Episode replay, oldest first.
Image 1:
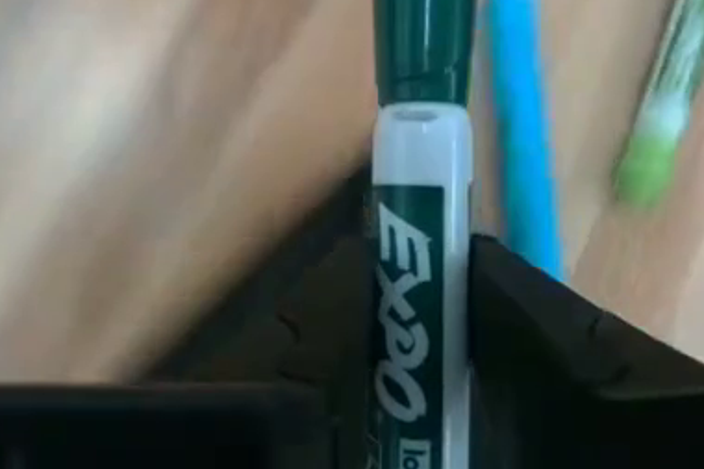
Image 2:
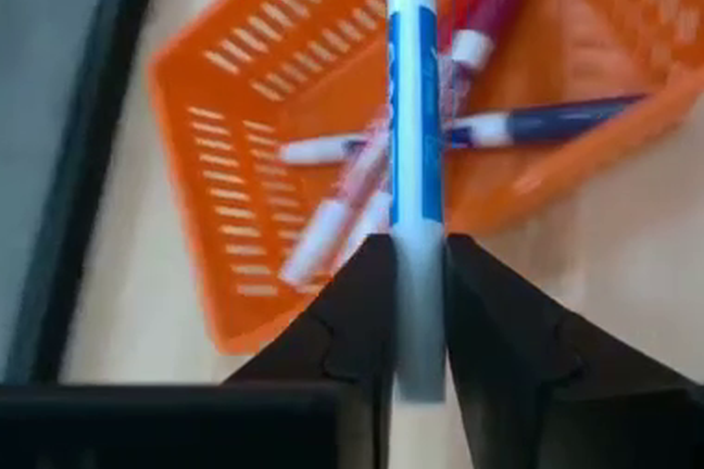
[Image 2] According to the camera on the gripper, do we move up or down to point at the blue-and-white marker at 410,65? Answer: up
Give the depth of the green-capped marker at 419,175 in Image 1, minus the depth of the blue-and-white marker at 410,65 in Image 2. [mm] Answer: -21 millimetres
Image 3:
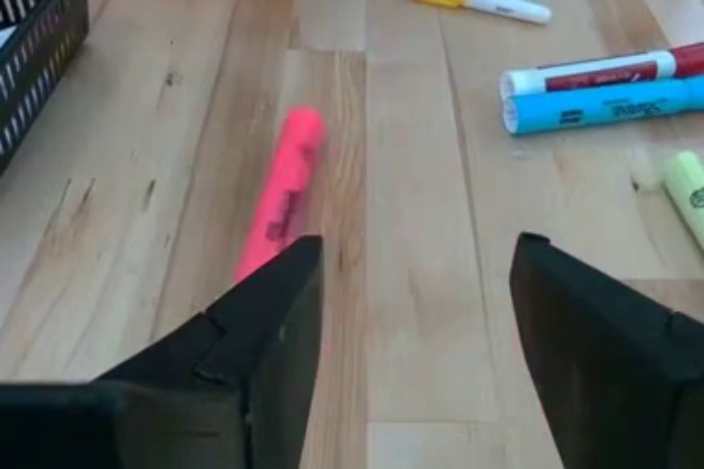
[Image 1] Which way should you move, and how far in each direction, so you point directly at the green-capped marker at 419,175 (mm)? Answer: left 2 millimetres; up 22 millimetres
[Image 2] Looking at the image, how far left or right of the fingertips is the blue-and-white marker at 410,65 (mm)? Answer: left 2 millimetres
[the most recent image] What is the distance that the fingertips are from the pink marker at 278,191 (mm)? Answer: about 146 millimetres
